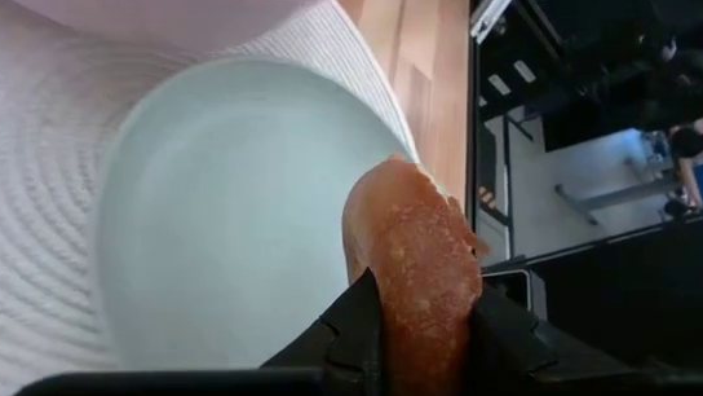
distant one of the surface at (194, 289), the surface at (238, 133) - The surface at (238, 133)
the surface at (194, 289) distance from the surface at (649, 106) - 58.7 cm
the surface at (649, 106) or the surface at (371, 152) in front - The surface at (371, 152)
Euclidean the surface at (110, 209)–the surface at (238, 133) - 7.6 cm
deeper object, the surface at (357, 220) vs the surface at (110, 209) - The surface at (110, 209)
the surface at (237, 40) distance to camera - 17.2 cm
